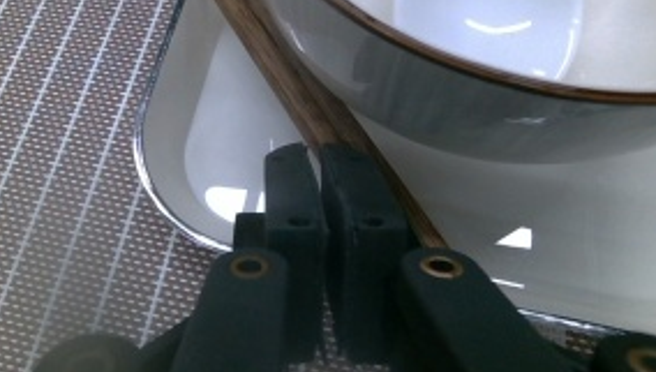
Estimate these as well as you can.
<question>From the camera's point of view, which is nearer: the point at (349, 313) or the point at (123, 8)?</question>
<answer>the point at (349, 313)</answer>
<question>Find the white square plate. Give the pixel, then the depth in cm.</question>
<answer>(213, 137), 13.5 cm</answer>
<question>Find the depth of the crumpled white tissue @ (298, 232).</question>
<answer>no crumpled white tissue in view</answer>
<question>Is the white bowl @ (428, 68) nearer to the point the photo was taken from than the point at (592, 248)?</question>
<answer>yep</answer>
